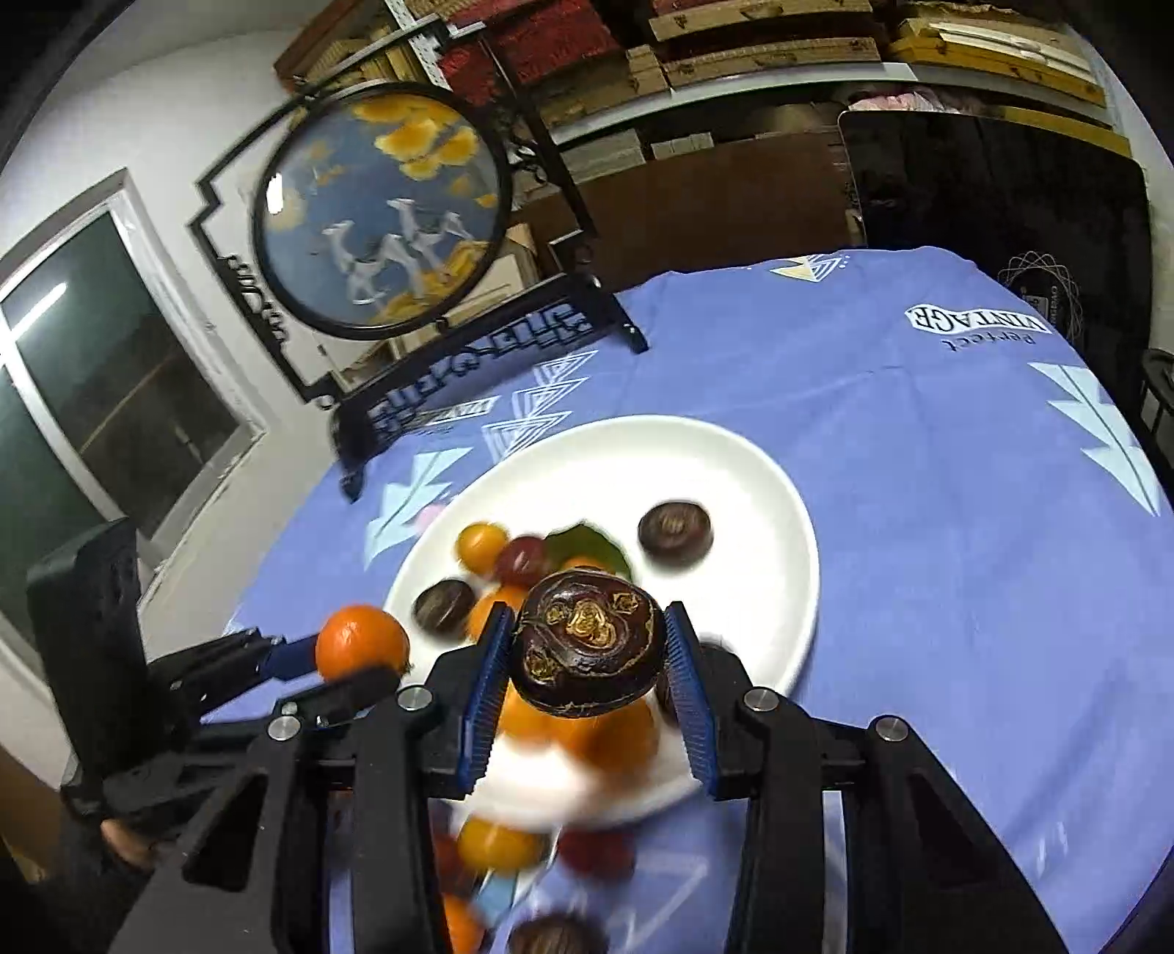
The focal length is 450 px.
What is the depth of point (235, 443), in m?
1.114
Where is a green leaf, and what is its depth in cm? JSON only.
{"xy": [577, 541], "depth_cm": 24.1}
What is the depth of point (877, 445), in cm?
25.2
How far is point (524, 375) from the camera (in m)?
0.536
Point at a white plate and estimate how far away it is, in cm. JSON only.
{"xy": [752, 594], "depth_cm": 21.4}
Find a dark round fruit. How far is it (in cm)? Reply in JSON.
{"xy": [588, 634], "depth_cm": 10.6}
